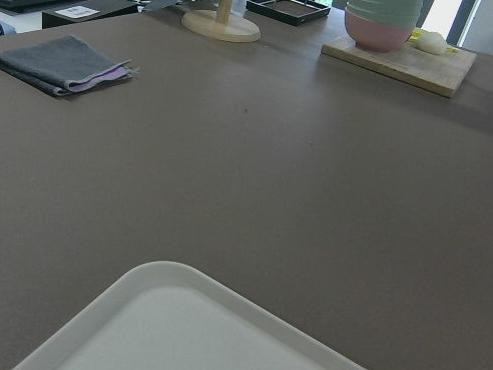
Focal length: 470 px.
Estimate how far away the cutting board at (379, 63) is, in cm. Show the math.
Actual size ≈ 25.0 cm
Opposite edges: (330, 56), (465, 75)
Size in the image = √((465 − 330)² + (75 − 56)²) = 136 px
Depth = focal length × actual size / size in the image = 470 × 25.0 / 136 = 86.4 cm
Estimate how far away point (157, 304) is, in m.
0.294
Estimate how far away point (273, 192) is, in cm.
43.2
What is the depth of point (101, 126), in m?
0.478
